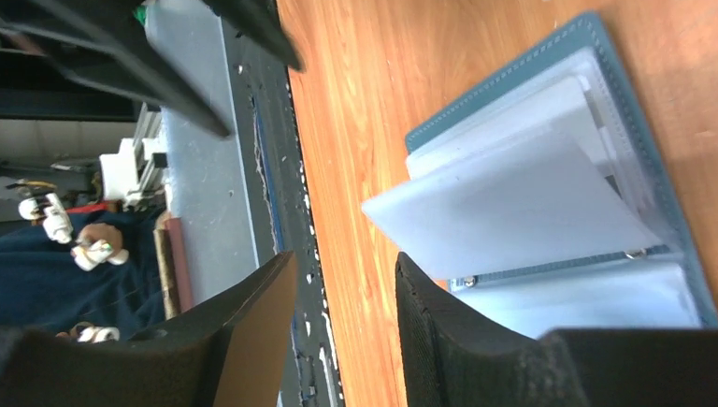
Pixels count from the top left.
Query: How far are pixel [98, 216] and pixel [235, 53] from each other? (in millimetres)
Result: 822 millimetres.
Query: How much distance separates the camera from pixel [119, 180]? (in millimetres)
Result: 956 millimetres.
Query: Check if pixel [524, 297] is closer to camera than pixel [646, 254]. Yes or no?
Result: No.
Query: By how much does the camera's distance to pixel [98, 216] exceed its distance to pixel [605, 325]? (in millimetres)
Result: 876 millimetres.
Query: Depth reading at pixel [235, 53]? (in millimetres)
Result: 413 millimetres.
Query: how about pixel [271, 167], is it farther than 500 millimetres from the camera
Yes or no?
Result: No.
